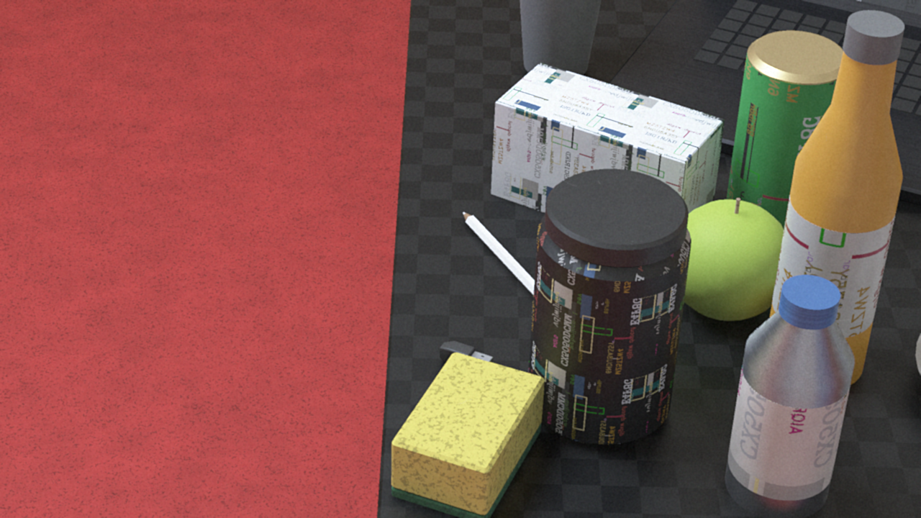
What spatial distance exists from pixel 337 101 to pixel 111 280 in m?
0.60

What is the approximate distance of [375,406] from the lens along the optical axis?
239.6 cm

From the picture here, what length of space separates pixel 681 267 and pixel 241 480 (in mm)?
1389

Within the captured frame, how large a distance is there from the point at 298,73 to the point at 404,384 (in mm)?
2091

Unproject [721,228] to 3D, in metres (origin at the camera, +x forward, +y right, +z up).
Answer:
(1.087, 0.158, 0.019)

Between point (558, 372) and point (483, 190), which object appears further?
point (483, 190)

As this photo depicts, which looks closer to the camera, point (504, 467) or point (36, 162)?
point (504, 467)

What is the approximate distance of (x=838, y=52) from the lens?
1158mm

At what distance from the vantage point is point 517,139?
1.20m

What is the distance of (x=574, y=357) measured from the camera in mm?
988

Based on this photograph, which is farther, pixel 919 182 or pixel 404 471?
pixel 919 182

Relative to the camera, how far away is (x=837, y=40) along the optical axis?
1398 millimetres

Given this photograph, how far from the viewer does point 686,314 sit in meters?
1.13

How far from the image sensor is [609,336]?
972 mm

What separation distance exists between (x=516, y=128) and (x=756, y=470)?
0.32 metres

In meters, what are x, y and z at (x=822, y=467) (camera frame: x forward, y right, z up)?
(0.966, 0.195, -0.112)

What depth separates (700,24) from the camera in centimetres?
141.6
